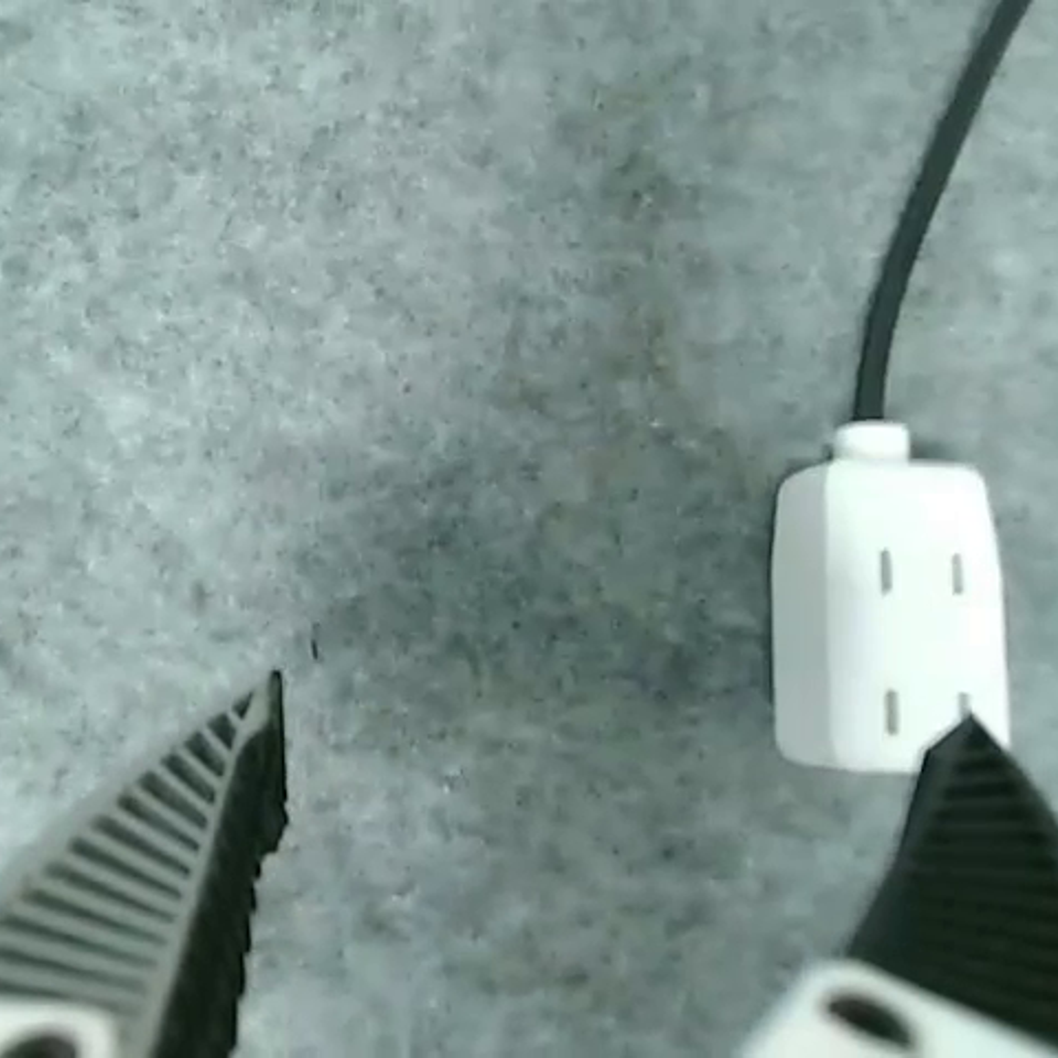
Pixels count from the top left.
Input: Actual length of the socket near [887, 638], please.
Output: 58 mm
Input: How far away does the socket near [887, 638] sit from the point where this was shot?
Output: 154 mm
